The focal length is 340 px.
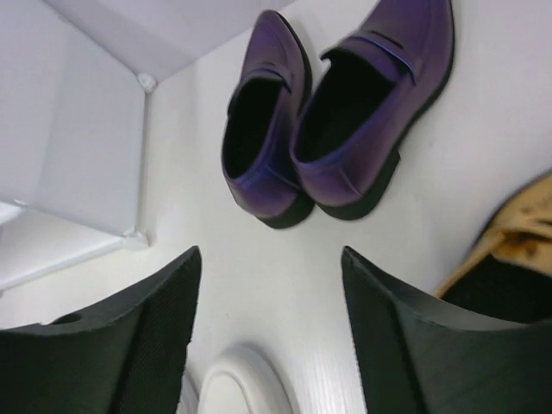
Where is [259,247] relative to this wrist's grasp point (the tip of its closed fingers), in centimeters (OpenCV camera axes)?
(-1.6, 2.6, 24.3)

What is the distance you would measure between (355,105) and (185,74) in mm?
374

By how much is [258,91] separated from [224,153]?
0.08 meters

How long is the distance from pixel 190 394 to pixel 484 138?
0.40m

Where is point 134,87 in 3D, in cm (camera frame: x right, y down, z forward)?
(-23.9, -20.5, 57.1)

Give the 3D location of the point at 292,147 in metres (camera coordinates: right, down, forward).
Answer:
(0.015, -0.051, 0.284)

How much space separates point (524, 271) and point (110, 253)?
0.52 metres

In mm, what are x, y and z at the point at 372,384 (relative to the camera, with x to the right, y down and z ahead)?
(27, 49, 92)

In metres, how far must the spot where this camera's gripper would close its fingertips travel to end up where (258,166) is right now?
0.16

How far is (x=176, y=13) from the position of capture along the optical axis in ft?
1.65

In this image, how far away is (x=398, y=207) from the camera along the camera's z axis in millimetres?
329

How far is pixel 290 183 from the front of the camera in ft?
1.07

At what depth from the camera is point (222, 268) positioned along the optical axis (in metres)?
0.41

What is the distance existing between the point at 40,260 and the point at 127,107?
305 millimetres

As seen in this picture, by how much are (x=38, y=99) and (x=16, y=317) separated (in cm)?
41.0

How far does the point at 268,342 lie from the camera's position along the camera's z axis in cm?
34.8

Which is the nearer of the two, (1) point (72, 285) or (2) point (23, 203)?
(2) point (23, 203)

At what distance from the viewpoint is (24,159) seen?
37.0cm

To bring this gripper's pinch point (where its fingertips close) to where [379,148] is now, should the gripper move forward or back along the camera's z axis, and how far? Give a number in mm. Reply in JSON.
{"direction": "forward", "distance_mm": 140}

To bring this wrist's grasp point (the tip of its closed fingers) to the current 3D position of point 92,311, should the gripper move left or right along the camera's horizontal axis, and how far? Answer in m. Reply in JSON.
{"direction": "left", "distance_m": 0.042}

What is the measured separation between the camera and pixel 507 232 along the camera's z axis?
0.23 m

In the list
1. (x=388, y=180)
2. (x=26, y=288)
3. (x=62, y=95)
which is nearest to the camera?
(x=388, y=180)

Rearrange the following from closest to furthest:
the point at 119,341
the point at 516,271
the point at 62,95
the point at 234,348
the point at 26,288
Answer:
the point at 119,341, the point at 516,271, the point at 234,348, the point at 62,95, the point at 26,288

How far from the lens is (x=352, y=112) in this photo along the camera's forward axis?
1.035ft

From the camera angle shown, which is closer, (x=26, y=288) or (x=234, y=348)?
(x=234, y=348)

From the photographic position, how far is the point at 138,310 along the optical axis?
8.3 cm

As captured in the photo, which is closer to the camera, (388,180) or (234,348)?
(388,180)
